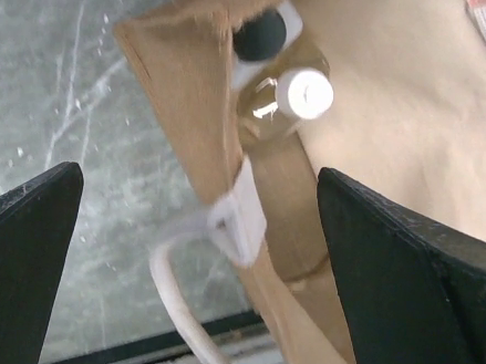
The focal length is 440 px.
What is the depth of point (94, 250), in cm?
42.1
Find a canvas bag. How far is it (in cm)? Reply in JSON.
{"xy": [427, 18], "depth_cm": 26.1}
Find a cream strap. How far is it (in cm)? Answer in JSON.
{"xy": [236, 222], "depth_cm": 18.5}
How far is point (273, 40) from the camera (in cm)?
25.8
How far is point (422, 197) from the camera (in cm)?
36.3
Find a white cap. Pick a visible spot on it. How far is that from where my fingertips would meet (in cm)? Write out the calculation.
Where the fingertips would meet: at (205, 172), depth ≈ 14.9 cm
White cap: at (304, 90), depth ≈ 26.2 cm
Ahead = object depth - fingertip depth = 26.2 - 14.9 = 11.3 cm
Right of the fingertips ≈ 6.1 cm
Down from the fingertips ≈ -3.6 cm
Distance = √(ahead² + right² + down²) = √(11.3² + 6.1² + (-3.6)²) = 13.3 cm
